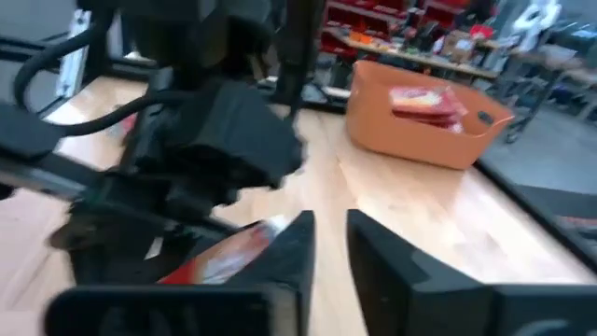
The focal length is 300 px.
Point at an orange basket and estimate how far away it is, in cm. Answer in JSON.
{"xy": [393, 135], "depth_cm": 50.3}
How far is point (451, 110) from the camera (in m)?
0.509
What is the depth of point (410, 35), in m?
2.998
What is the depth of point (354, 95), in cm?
53.6
